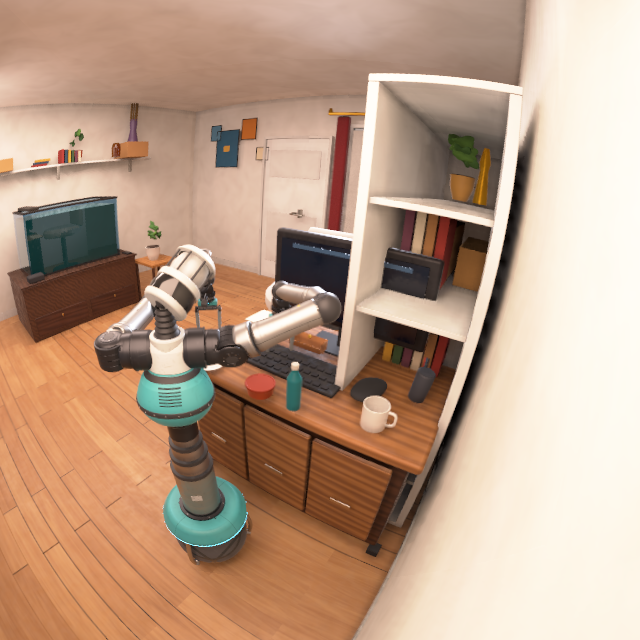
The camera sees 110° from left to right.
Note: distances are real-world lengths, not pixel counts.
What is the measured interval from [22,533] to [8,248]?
12.008 feet

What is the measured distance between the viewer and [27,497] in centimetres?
121.1

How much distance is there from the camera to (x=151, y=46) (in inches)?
71.36

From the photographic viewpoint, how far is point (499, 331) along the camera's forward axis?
0.88 meters

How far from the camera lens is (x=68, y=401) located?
2.04 metres

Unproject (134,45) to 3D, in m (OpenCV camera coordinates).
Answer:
(-1.489, -2.203, 1.719)

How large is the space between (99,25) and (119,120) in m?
3.00

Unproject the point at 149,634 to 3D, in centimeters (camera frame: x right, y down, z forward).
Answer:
(-71.7, 132.2, 81.0)

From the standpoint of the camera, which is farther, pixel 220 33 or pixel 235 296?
pixel 235 296

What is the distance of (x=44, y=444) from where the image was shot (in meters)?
1.60

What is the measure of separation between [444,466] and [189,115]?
610.9 cm

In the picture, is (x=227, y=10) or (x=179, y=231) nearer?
(x=227, y=10)

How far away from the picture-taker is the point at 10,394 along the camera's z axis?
1915 millimetres

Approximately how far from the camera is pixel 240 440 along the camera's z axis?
1.46 meters

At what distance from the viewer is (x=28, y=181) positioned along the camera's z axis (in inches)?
111.27

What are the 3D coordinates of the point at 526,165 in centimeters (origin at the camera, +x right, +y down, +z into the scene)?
(74.8, -56.0, 95.2)

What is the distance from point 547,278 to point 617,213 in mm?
248

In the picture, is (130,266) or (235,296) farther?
(235,296)

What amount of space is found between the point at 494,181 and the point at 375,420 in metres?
2.07

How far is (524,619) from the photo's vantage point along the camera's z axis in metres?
0.10

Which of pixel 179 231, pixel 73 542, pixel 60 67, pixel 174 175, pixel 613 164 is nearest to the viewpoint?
pixel 613 164

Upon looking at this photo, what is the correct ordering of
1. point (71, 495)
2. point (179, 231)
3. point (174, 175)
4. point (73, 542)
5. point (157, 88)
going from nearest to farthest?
point (73, 542) → point (71, 495) → point (157, 88) → point (174, 175) → point (179, 231)

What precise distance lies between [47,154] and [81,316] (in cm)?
229.2
